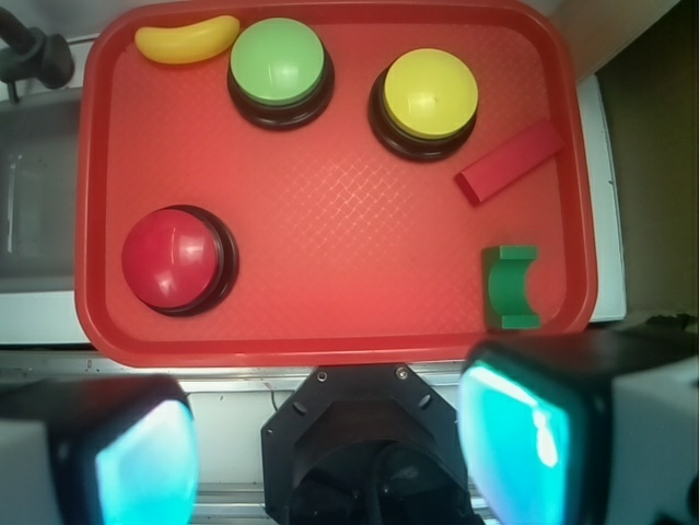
What's the depth to the yellow button seen at (430, 94)?
roughly 0.263 metres
The yellow button seen at (430, 94) from pixel (621, 83), distance?
roughly 0.186 metres
Find the depth of pixel (559, 58).
roughly 0.292 metres
Looking at this photo, what's the depth of pixel (315, 168)?
roughly 0.297 metres
